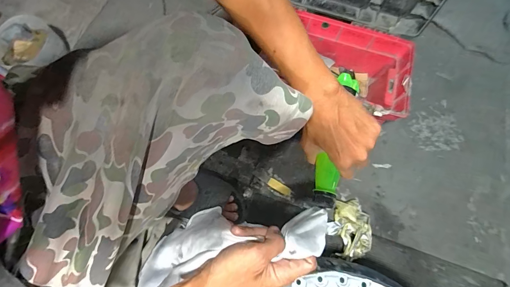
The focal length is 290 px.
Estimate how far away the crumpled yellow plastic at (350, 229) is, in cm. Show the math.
Endpoints: (351, 199), (351, 260)
Real span: about 13.7 cm
Span in pixels = 260 - 199 = 61 px
Distance from the camera = focal length * real span / span in pixels = 290 * 13.7 / 61 = 65.1 cm
